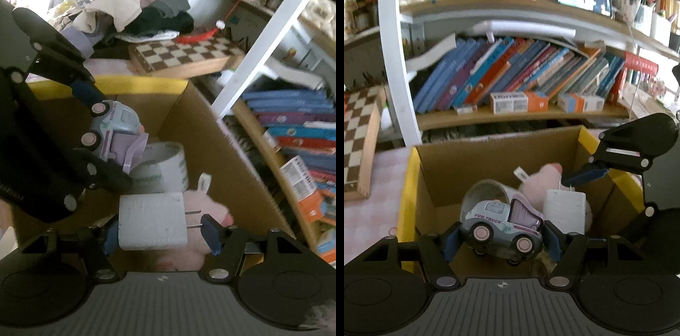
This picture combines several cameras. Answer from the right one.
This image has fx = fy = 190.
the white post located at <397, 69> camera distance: 30.3 centimeters
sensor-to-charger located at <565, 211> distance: 18.2 centimeters
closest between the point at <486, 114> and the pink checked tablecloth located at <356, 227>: the pink checked tablecloth located at <356, 227>
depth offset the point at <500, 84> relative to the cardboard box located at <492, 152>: 22.1 centimeters
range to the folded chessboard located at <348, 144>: 27.9 centimeters
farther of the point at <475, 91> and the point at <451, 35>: the point at <475, 91>
